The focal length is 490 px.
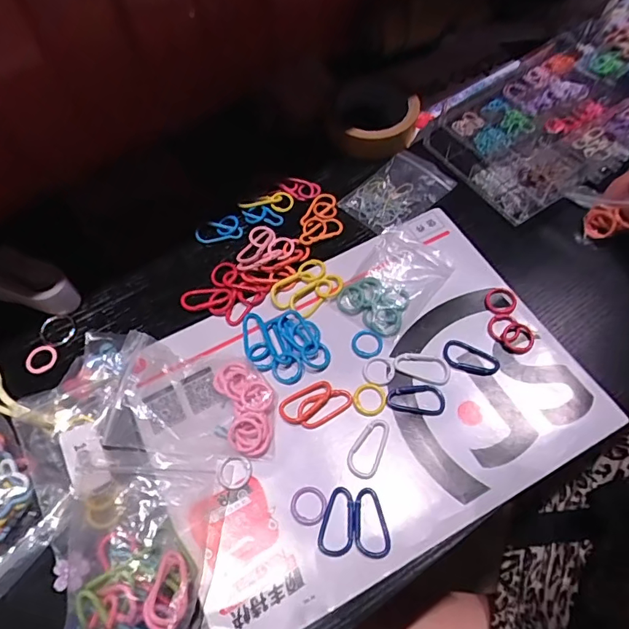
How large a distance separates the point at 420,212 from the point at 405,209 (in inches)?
0.60

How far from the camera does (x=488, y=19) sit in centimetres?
57.6

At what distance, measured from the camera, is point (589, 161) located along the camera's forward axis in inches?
17.74

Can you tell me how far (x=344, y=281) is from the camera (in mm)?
434

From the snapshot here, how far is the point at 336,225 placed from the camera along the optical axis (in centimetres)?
46.7

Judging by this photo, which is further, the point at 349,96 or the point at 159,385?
the point at 349,96

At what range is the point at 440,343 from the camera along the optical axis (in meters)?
0.402

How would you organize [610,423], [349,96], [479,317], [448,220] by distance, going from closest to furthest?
[610,423]
[479,317]
[448,220]
[349,96]

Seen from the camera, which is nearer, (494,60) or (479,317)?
(479,317)

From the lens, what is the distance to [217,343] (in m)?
0.414

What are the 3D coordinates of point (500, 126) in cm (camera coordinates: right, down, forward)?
(18.2, -18.4, 47.3)

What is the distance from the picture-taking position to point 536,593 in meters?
0.520

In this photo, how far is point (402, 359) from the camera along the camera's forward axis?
397 millimetres

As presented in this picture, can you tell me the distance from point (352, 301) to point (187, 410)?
0.165 m

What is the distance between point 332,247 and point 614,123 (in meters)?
0.294

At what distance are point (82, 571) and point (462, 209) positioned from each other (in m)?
0.431

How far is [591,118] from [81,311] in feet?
1.677

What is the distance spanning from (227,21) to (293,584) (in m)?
0.530

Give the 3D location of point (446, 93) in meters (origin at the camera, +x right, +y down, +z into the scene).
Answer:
(0.151, -0.251, 0.553)

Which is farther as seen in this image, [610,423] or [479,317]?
[479,317]

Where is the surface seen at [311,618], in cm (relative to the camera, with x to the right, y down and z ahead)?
(-0.2, 19.6, 31.3)

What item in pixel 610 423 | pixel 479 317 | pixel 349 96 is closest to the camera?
pixel 610 423

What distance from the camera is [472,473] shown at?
35.0 centimetres
